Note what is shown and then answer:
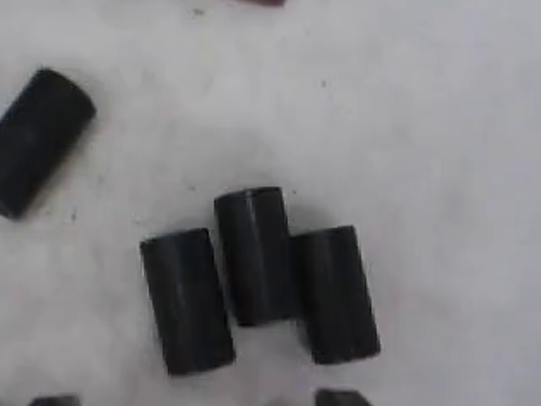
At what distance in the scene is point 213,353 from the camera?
20.4 cm

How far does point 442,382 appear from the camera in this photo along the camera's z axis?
0.243m

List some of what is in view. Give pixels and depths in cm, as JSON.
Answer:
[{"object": "single sleeve", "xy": [28, 144], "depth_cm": 19.3}]

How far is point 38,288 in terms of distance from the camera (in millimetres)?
204

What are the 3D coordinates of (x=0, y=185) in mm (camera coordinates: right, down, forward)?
(-62, -4, 190)

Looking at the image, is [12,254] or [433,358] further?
[433,358]

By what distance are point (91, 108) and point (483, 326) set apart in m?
0.128

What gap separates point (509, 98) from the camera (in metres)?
0.263

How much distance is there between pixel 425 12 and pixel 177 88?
0.081 metres

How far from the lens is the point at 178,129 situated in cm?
22.3

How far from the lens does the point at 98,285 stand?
0.210 metres

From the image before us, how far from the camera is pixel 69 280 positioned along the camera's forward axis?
0.207m

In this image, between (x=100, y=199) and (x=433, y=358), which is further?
(x=433, y=358)

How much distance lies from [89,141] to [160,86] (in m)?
0.024

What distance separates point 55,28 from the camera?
0.702ft

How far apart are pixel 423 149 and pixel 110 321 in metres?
0.104

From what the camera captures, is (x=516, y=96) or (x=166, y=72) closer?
(x=166, y=72)

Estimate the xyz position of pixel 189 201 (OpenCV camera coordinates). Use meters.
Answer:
(-0.021, 0.000, 0.221)
